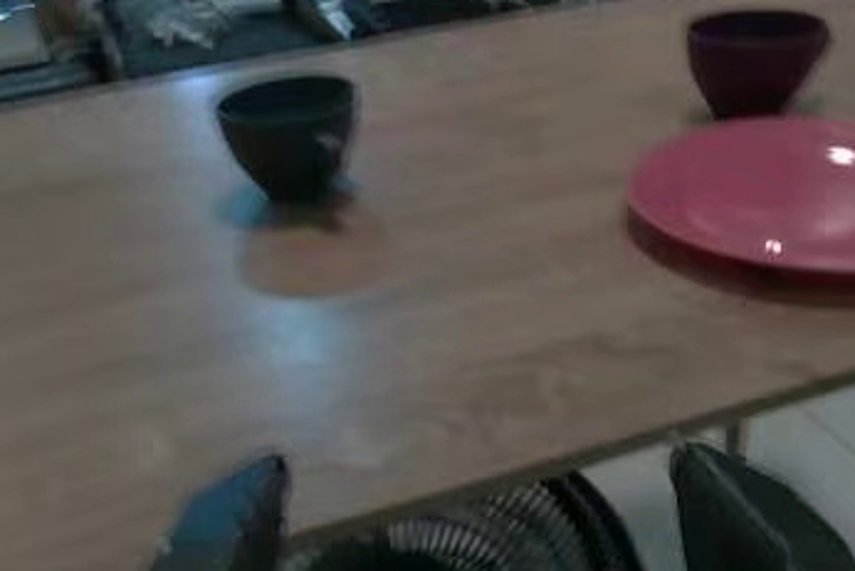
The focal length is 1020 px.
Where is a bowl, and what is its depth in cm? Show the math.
Pixel: (287, 132)
Endpoints: (226, 139), (352, 139)
Span in pixels = 352 − 226 = 126 px
Real span ≈ 7.8 cm
Depth = focal length × real span / span in pixels = 1020 × 7.8 / 126 = 63.1 cm
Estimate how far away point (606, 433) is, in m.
0.420
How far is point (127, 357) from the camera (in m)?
0.517
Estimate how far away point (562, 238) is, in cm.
57.8
